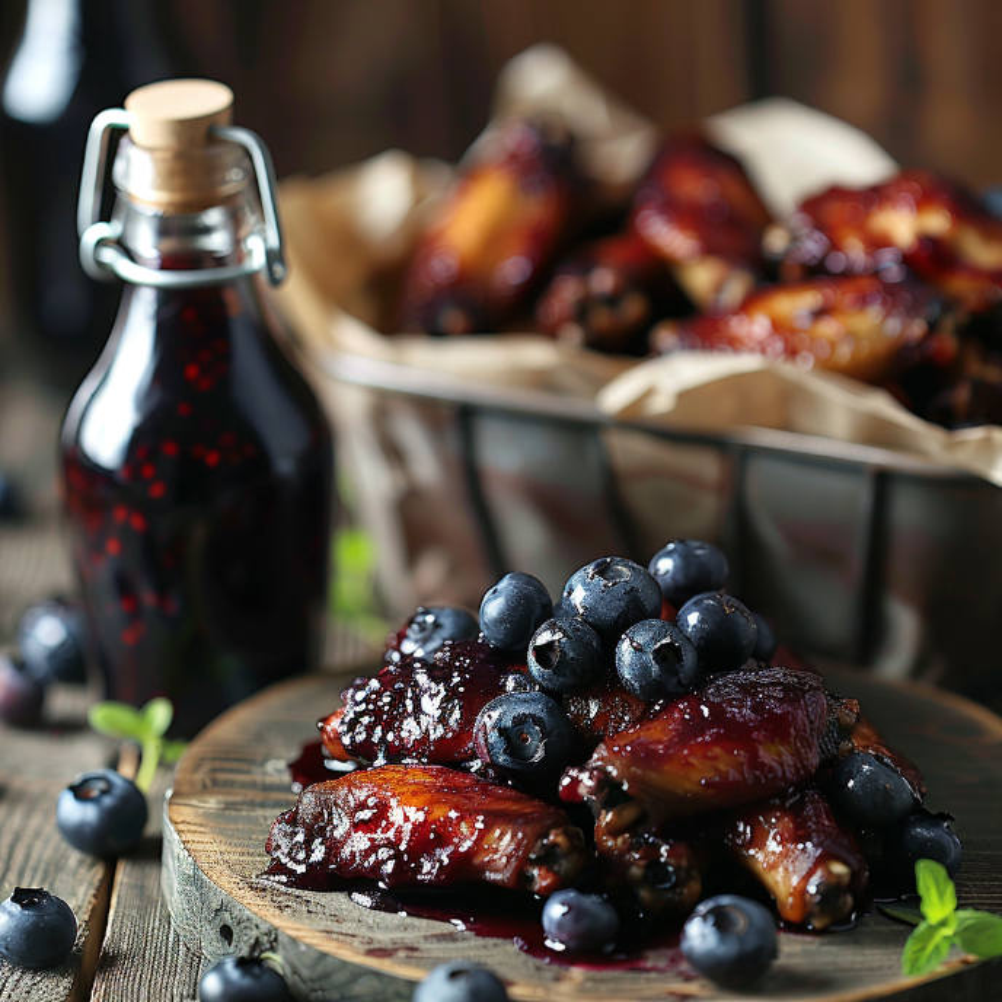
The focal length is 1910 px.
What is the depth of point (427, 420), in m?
0.466
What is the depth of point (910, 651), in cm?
43.8
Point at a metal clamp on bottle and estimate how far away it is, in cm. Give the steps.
Position in the image: (108, 230)
Endpoints: (77, 203), (281, 236)
Apparent size = √((281 - 77)² + (236 - 203)²) = 207 px
Real size ≈ 4.5 cm
Depth = focal length × real size / apparent size = 1910 × 4.5 / 207 = 41.5 cm
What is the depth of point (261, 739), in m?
0.396
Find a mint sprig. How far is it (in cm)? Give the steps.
Position in the image: (139, 733)
Endpoints: (101, 702), (175, 760)
Apparent size = √((175 - 101)² + (760 - 702)²) = 94 px
Real size ≈ 2.1 cm
Depth = focal length × real size / apparent size = 1910 × 2.1 / 94 = 42.7 cm
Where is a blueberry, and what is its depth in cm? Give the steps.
Position in the image: (730, 940)
Endpoints: (685, 924), (775, 957)
Apparent size = √((775 - 685)² + (957 - 924)²) = 96 px
Real size ≈ 1.6 cm
Depth = focal length × real size / apparent size = 1910 × 1.6 / 96 = 31.8 cm
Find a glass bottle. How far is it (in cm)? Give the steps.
Position in the image: (192, 423)
Endpoints: (175, 82), (210, 715)
Apparent size = √((210 - 175)² + (715 - 82)²) = 634 px
Real size ≈ 13.9 cm
Depth = focal length × real size / apparent size = 1910 × 13.9 / 634 = 41.9 cm
